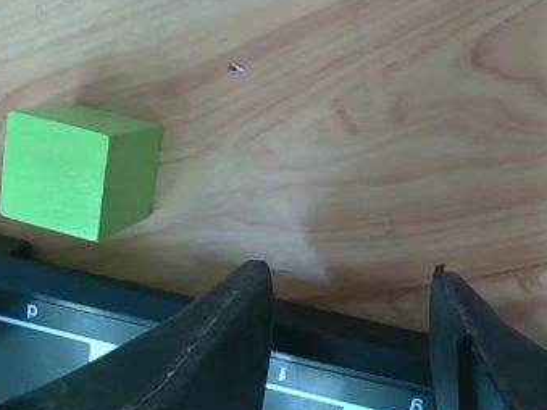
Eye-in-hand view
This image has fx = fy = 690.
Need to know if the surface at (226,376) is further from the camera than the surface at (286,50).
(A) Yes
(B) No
B
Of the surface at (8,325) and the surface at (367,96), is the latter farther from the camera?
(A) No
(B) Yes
A
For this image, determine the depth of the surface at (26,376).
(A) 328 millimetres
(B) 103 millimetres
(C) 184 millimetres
C
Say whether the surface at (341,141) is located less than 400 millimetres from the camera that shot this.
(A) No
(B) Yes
B
